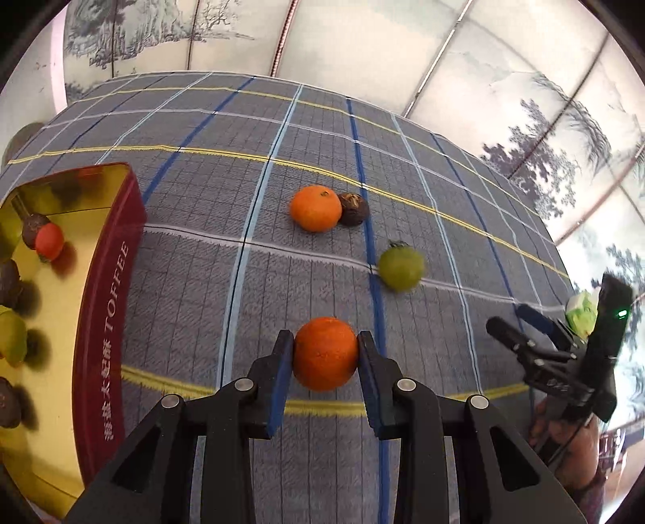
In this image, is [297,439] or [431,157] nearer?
[297,439]

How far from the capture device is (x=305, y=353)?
4.04 inches

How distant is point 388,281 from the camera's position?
185 millimetres

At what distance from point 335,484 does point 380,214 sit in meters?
0.24

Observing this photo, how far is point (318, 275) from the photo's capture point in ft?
0.61

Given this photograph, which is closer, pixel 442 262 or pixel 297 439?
pixel 297 439

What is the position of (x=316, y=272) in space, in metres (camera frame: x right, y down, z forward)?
(-0.005, 0.000, 0.186)

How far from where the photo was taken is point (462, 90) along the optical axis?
0.58 meters

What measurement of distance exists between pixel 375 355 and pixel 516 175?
1.08 m

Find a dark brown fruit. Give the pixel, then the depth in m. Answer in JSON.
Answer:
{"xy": [354, 210], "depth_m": 0.208}

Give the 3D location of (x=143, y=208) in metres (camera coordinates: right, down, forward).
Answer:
(-0.141, -0.050, 0.153)

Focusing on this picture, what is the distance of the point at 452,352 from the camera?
185 mm

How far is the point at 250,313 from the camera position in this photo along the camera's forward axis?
0.508 feet

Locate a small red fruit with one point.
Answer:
(49, 242)

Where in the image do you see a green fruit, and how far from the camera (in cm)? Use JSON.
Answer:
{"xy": [401, 269], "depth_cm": 17.8}

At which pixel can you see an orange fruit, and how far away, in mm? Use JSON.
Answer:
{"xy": [325, 354], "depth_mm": 100}

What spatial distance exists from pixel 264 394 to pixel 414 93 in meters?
0.96

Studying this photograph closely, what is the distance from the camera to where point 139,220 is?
0.15 m

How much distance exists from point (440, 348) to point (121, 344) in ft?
0.77

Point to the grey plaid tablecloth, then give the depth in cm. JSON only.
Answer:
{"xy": [194, 282], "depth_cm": 15.2}

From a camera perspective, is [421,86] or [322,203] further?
[421,86]

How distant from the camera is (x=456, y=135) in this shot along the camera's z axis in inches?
28.78
